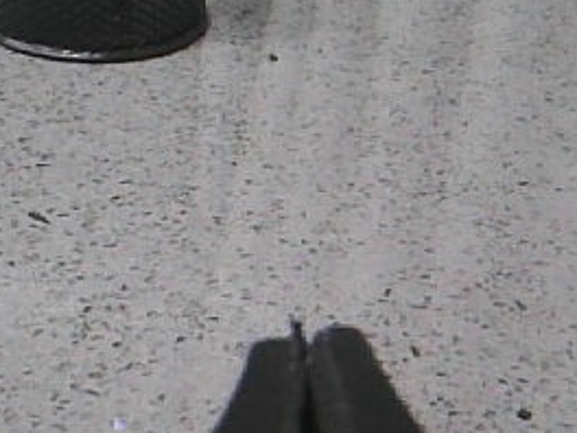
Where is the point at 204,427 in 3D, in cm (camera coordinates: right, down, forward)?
(-1.6, 4.1, 21.5)

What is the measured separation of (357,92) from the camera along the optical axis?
0.347m

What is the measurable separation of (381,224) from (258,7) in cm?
14.9

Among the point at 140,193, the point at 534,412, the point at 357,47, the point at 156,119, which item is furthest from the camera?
the point at 357,47

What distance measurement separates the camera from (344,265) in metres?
0.265

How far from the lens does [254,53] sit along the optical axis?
1.197 feet

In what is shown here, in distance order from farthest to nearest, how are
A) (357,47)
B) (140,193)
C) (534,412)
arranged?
(357,47) > (140,193) > (534,412)

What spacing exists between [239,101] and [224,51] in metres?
0.037

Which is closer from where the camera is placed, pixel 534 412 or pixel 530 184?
pixel 534 412

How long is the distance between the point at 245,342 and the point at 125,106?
0.372ft

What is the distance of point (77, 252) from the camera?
10.25 inches

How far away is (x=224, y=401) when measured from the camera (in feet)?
0.729

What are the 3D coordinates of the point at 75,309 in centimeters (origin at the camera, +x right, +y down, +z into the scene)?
(-4.7, 2.0, 24.2)

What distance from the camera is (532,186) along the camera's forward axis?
30.4cm

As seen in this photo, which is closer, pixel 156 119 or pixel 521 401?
pixel 521 401

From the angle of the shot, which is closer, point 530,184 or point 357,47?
point 530,184

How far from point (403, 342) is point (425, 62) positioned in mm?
155

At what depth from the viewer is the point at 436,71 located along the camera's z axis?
365 mm

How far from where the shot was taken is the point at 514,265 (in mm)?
271

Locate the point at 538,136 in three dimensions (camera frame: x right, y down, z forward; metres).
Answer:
(0.078, -0.025, 0.331)

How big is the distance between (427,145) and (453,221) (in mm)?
42

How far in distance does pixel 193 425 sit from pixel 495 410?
0.205 ft

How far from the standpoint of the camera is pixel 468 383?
0.233 metres
